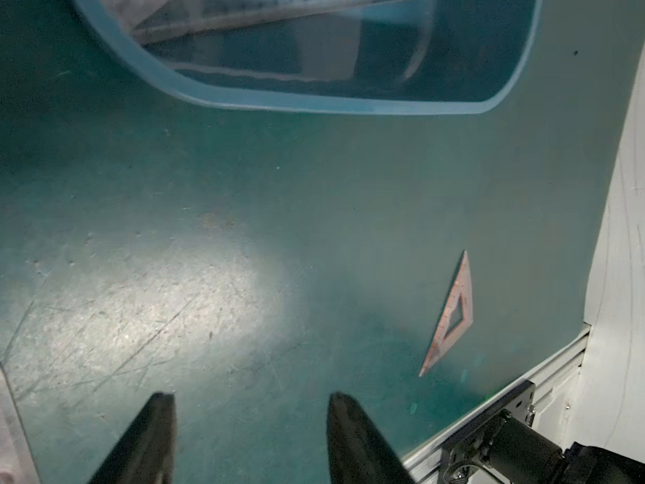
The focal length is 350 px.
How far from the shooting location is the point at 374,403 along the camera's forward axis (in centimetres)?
33.4

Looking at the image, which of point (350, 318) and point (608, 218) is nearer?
point (350, 318)

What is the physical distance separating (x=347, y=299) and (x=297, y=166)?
108mm

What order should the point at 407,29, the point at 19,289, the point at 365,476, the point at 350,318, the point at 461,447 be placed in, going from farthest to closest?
the point at 461,447
the point at 350,318
the point at 407,29
the point at 19,289
the point at 365,476

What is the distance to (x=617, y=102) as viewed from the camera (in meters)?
0.534

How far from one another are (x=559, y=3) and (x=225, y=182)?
1.223 ft

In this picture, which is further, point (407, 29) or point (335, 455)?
point (407, 29)

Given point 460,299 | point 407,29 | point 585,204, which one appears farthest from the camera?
point 585,204

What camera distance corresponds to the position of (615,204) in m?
0.628

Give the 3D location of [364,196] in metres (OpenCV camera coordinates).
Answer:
(0.027, -0.031, 0.259)

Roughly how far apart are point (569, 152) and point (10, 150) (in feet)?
1.771

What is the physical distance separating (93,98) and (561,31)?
1.416 ft

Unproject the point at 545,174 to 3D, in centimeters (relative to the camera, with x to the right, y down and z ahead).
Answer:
(23.9, -7.2, 44.3)

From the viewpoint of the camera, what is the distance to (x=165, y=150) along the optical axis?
158mm

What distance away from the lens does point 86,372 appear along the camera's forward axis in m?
0.159

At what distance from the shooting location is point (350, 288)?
27.3 centimetres

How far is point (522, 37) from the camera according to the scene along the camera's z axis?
0.721 feet

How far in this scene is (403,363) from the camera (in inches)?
13.74

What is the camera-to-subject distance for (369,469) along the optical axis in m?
0.074

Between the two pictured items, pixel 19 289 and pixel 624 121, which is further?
pixel 624 121

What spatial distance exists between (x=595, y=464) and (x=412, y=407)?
215 millimetres

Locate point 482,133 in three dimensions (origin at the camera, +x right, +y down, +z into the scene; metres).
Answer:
(0.135, -0.091, 0.337)

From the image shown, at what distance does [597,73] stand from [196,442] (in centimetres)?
55.3
